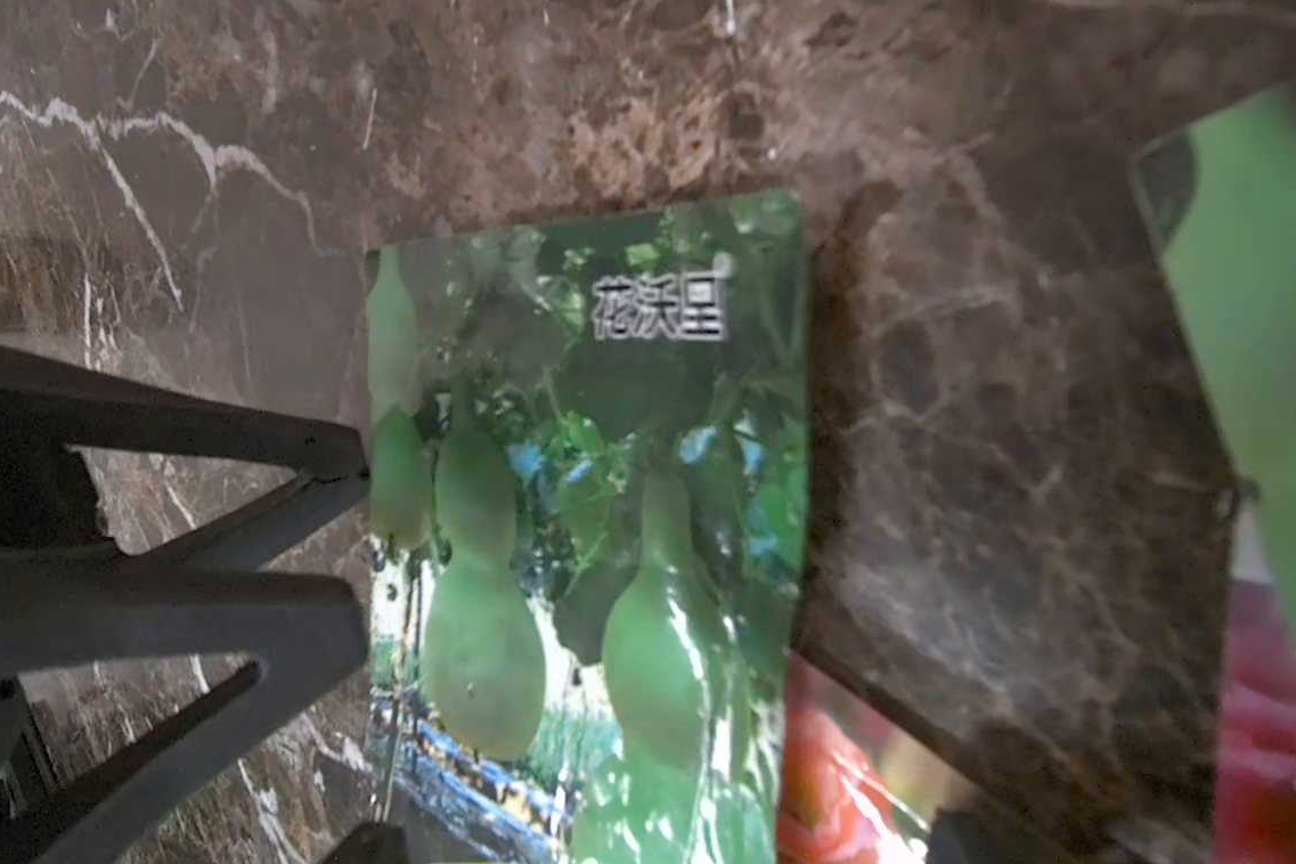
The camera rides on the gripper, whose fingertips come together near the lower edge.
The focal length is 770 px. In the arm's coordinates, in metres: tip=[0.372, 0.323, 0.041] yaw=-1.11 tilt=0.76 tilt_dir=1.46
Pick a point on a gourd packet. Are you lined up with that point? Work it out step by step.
Gourd packet: pixel (581, 358)
Going straight down, the gripper lands at: (759, 784)
Gap right in the picture ~ -0.035 m
Gap up in the picture ~ 0.058 m
Picture right, in the arm's axes = (cos(yaw), sin(yaw)) = (cos(-1.11), sin(-1.11)) = (0.445, -0.896)
Picture up, in the arm's axes = (-sin(yaw), cos(yaw)) = (0.896, 0.445)
Move = gap right * picture right + gap up * picture up = -0.035 * (0.445, -0.896) + 0.058 * (0.896, 0.445) = (0.036, 0.057) m
New position = tip + move = (0.372, 0.323) + (0.036, 0.057) = (0.408, 0.380) m
Length of the move = sqrt(0.036**2 + 0.057**2) = 0.067 m
Lined up (within 0.02 m)? 0.067 >= 0.02, so no
